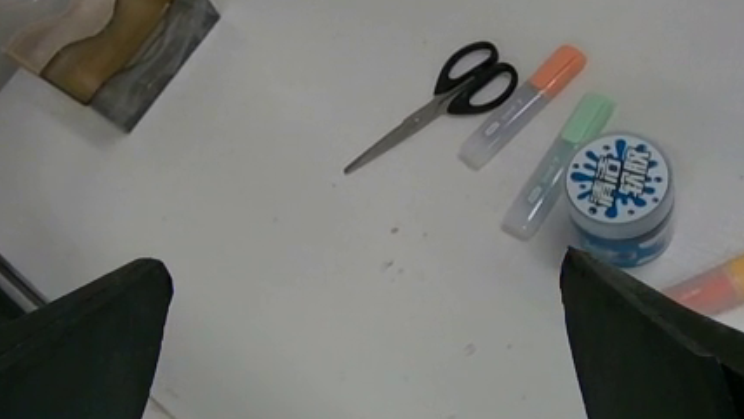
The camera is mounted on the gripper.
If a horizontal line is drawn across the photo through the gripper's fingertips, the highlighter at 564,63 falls above it.
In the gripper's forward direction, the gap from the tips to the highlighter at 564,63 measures 31.5 cm.
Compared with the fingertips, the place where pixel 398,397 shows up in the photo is lower.
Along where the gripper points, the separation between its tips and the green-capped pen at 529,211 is 21.0 cm.
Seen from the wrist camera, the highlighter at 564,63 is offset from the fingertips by 13.9 cm right.
